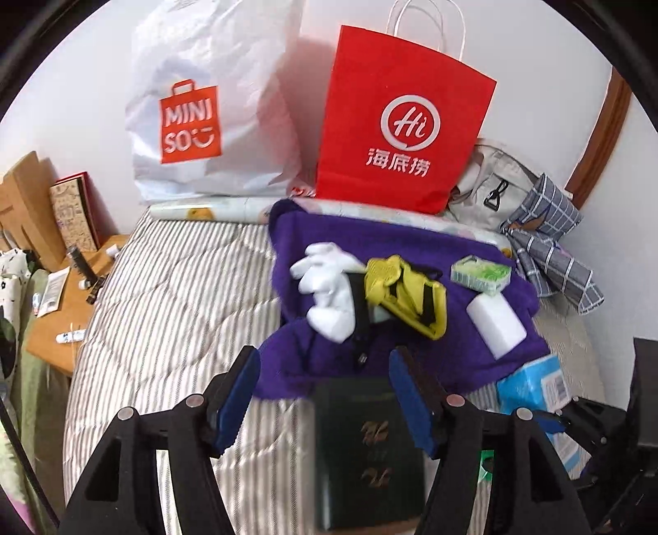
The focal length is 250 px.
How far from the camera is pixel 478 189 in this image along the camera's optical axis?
1.227 ft

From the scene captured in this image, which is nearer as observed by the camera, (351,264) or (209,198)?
(351,264)

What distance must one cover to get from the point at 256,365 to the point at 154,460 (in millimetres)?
64

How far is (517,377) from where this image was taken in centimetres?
20.6

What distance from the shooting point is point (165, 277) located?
0.262 meters

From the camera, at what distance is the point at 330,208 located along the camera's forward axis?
12.57 inches

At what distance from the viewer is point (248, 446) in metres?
0.178

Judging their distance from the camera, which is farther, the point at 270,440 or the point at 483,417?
the point at 270,440

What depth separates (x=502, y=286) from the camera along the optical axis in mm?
269

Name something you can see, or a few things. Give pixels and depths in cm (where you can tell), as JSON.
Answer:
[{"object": "dark green book", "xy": [358, 445], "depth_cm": 14.0}, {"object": "green tissue pack", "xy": [481, 276], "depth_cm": 27.6}, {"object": "purple towel", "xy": [411, 247], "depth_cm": 33.5}, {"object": "wooden side table", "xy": [66, 298]}, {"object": "yellow mesh pouch", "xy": [407, 296]}, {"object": "grey backpack", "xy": [494, 185], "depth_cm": 35.7}]

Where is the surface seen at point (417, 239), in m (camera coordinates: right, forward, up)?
(0.127, 0.330, 0.065)

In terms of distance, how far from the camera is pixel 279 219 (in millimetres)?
293

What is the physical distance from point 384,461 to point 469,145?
0.406 metres

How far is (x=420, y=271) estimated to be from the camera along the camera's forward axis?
277 mm

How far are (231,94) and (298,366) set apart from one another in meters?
0.279

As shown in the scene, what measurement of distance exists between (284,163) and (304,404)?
0.297 m

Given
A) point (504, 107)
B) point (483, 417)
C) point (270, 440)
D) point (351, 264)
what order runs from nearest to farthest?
point (483, 417)
point (270, 440)
point (351, 264)
point (504, 107)

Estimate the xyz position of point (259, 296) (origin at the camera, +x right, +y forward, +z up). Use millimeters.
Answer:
(-71, 271, -11)
